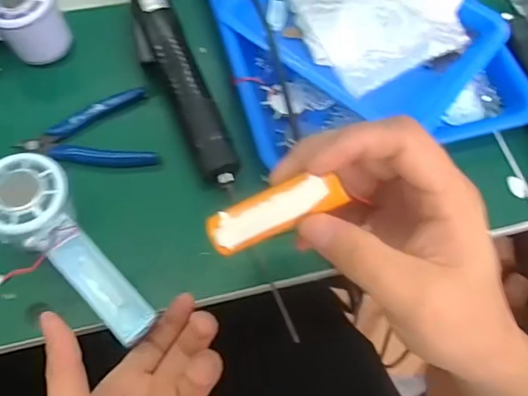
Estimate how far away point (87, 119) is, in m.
0.416
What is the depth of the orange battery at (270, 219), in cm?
24.8
